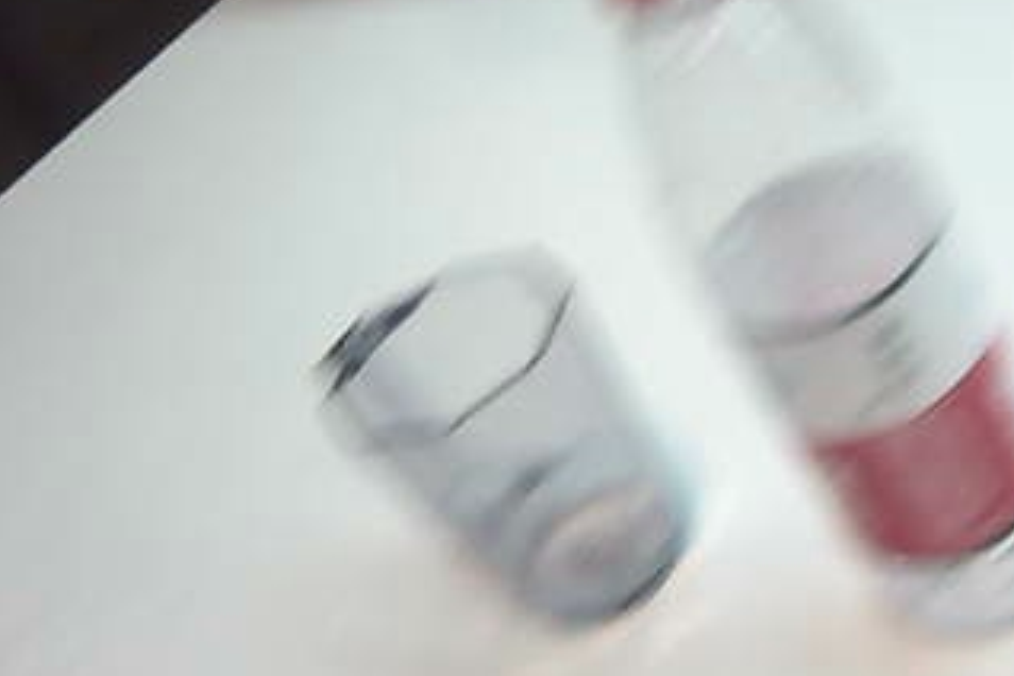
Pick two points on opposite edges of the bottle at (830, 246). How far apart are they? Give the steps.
Physical size ~ 5.7 cm
Endpoints: (721, 309), (937, 185)
Size in the image = sqrt((937 - 721)**2 + (309 - 185)**2) = 249 px
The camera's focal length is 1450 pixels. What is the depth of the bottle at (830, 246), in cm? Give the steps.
Depth = focal length * physical size / size in the image = 1450 * 5.7 / 249 = 33.2 cm
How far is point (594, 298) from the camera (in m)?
0.608
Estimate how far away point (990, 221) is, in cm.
53.8
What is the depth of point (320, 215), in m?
0.780
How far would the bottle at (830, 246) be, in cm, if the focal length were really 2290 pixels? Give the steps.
Depth = focal length * physical size / size in the image = 2290 * 5.7 / 249 = 52.4 cm
